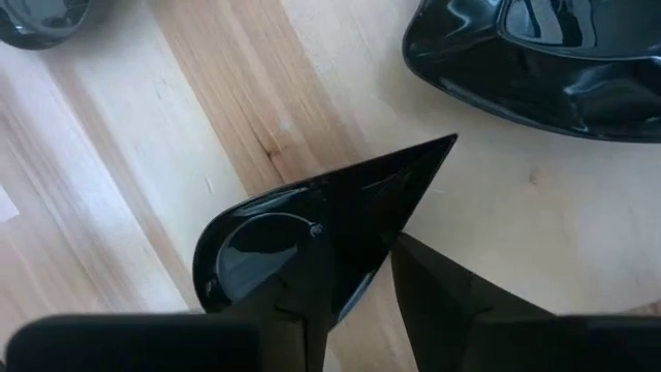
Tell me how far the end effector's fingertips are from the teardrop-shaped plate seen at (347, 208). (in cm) 2.0 centimetres.
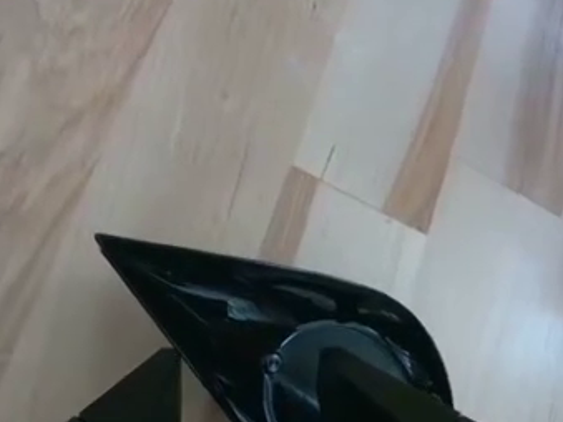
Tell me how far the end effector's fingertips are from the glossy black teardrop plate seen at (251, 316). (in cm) 1.2 centimetres.
